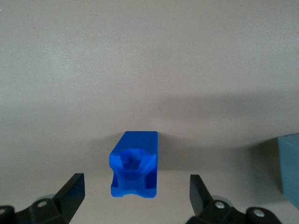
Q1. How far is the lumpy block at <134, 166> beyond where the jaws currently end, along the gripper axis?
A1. 0.6 in

